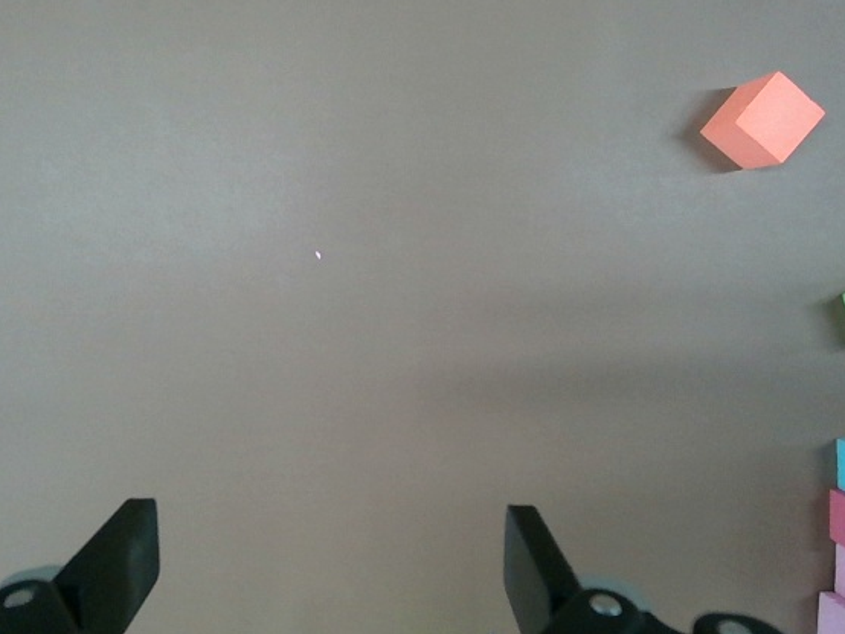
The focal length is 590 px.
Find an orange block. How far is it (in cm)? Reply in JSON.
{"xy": [760, 119], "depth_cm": 55.1}
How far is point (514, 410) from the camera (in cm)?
64.7
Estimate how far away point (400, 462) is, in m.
0.653
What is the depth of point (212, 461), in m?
0.652
